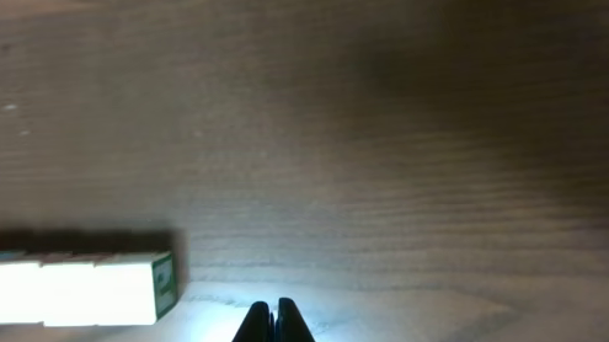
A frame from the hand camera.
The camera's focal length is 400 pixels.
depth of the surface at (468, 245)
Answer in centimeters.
20.7 cm

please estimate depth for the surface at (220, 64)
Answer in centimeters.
21.5 cm

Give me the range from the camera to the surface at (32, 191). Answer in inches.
8.6 in

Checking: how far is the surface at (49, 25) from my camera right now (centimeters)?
22.0 cm

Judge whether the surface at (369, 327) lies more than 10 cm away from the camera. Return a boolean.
true

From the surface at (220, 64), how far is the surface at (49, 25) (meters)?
0.106 m

